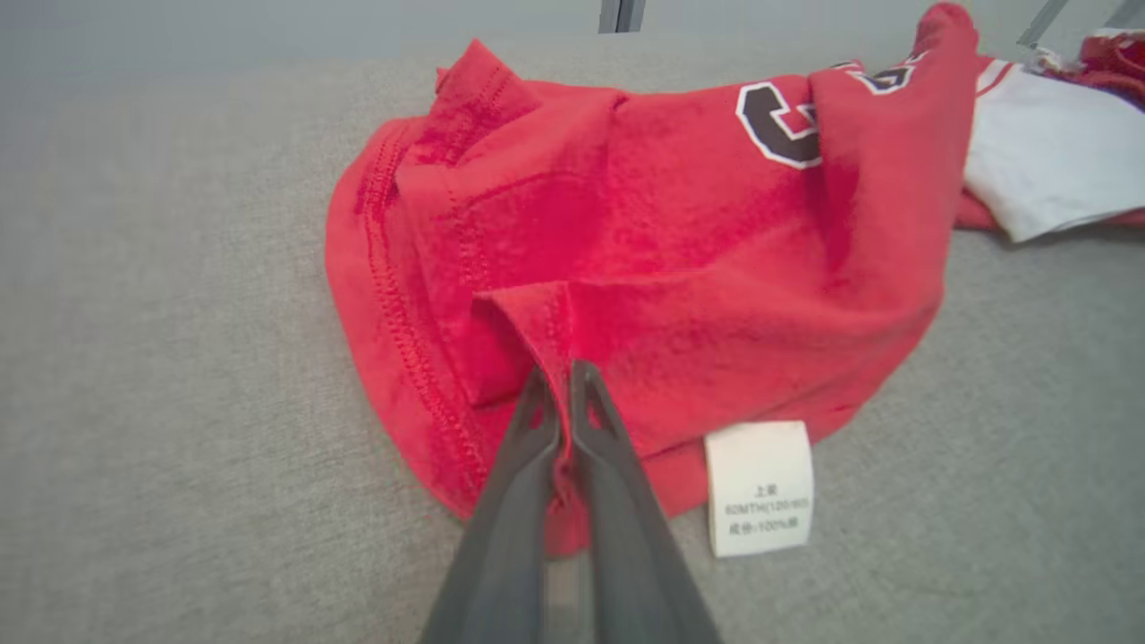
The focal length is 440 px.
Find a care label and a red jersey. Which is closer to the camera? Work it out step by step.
Care label: at (760, 487), depth ≈ 10.9 cm
Red jersey: at (698, 223), depth ≈ 15.3 cm
Compare the depths: 10.9 < 15.3
Closer: care label
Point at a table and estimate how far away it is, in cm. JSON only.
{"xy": [134, 357], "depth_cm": 12.0}
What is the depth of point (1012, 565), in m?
0.115
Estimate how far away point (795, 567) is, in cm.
10.9
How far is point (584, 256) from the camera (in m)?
0.145
